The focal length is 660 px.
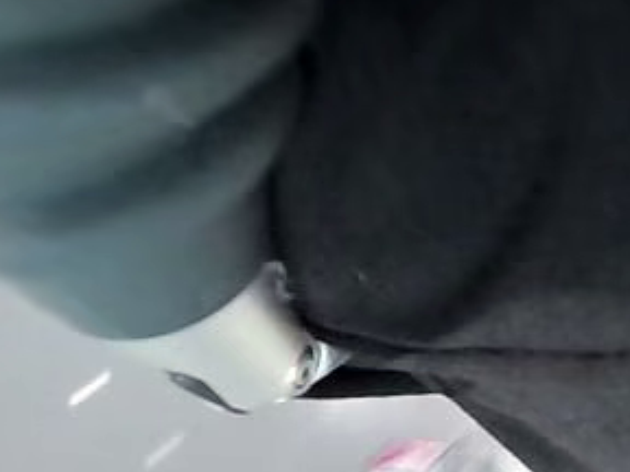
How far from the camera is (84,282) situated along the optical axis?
117mm

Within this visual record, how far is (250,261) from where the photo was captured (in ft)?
0.40

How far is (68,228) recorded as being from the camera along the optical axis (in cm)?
10.8

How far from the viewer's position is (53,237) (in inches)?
4.28

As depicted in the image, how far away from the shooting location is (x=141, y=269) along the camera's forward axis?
11.7 centimetres

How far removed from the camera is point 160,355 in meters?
0.14

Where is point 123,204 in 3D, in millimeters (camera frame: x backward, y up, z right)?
(-107, 4, -28)

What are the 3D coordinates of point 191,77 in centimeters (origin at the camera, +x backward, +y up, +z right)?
(-9.3, 2.0, -1.5)

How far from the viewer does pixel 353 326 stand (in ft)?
0.36

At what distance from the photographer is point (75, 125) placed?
0.307 ft

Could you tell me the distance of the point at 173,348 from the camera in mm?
139

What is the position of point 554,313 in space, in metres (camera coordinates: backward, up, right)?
(-0.087, -0.010, 0.033)
